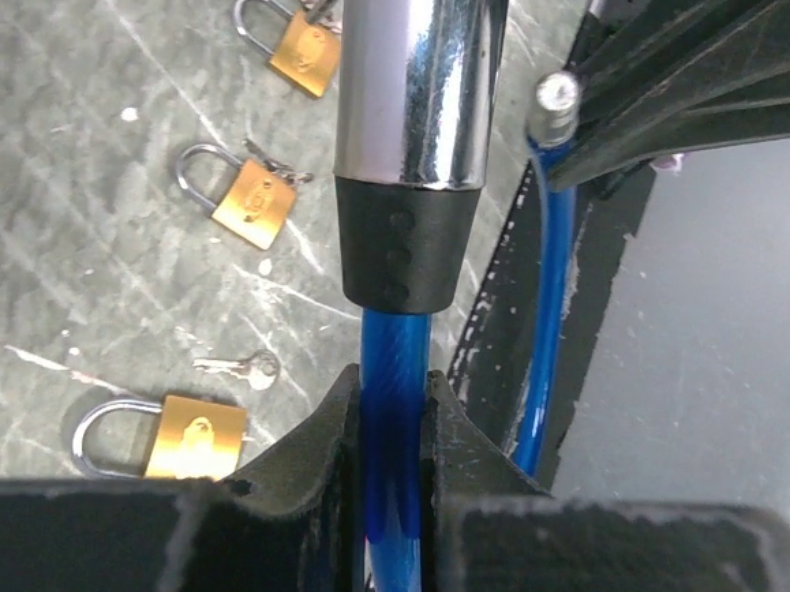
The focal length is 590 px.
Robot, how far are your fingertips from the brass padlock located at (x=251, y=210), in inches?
about 7.1 inches

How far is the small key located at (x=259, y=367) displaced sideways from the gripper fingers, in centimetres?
left 8.1 centimetres

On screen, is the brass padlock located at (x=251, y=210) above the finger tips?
yes

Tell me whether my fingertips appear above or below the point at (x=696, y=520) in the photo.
above

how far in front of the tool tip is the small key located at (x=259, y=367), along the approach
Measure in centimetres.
about 8.9 centimetres

